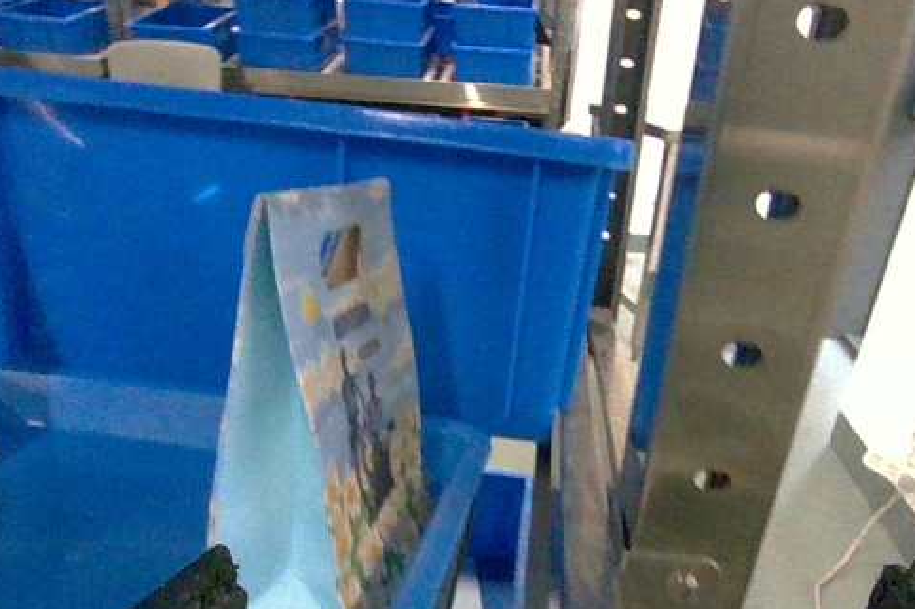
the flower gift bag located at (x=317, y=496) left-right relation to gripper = Left
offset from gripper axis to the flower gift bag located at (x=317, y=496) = 66 mm left; 80 mm down
